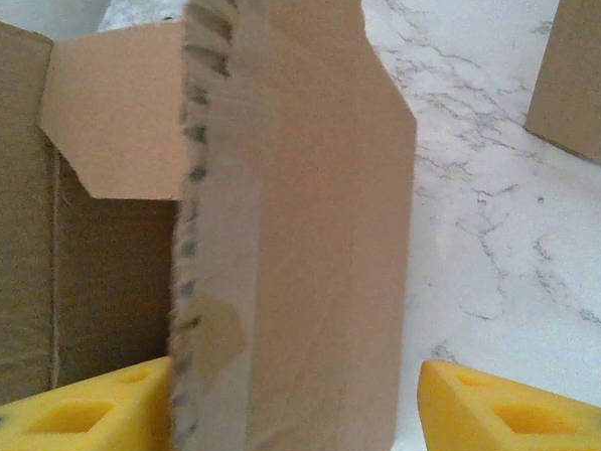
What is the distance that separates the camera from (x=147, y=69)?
0.14 meters

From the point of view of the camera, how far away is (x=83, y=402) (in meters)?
0.07

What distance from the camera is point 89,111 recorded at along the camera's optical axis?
15.2 cm

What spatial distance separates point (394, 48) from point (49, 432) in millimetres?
384

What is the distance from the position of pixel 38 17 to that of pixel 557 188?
0.68 m

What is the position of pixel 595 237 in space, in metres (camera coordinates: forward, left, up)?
(0.267, -0.201, -0.008)

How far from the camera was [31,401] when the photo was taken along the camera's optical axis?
0.07 m

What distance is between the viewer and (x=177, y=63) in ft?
0.45

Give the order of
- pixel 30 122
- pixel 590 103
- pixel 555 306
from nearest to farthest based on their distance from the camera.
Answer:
1. pixel 30 122
2. pixel 590 103
3. pixel 555 306

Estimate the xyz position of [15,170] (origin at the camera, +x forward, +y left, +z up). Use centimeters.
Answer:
(16.4, 11.9, 2.3)

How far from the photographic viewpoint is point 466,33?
1.129ft

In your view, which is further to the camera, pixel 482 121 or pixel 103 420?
pixel 482 121

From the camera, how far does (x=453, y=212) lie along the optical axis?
12.08 inches

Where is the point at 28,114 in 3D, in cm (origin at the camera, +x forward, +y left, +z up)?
(16.4, 11.4, 4.6)

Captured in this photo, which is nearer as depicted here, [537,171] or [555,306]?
[555,306]

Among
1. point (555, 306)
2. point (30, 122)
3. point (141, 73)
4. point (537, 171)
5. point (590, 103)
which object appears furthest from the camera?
point (537, 171)

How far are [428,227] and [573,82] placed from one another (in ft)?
0.43

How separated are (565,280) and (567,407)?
23.5cm

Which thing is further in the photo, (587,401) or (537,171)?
(537,171)

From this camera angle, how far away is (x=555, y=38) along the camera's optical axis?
0.687 ft

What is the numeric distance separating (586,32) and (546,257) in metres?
0.15

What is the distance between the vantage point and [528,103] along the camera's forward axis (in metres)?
0.31

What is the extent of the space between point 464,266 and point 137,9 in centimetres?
53.2
